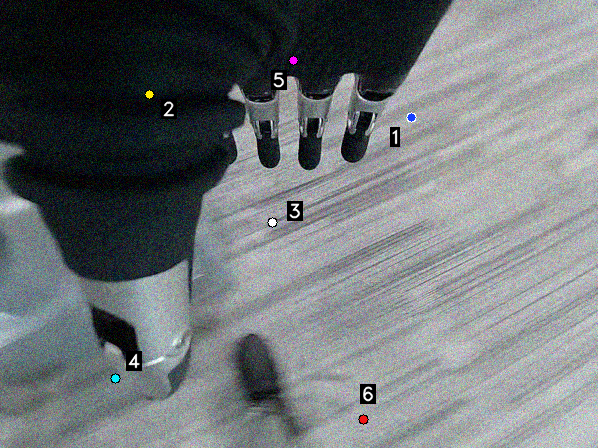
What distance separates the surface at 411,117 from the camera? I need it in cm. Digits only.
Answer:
67.0
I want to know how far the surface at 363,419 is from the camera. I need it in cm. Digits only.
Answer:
48.5
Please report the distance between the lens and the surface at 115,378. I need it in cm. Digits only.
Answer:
49.8
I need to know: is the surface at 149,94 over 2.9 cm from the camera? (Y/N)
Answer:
Y.
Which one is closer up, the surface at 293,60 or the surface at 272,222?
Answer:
surface at 293,60
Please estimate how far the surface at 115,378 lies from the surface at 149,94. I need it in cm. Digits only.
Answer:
58.6
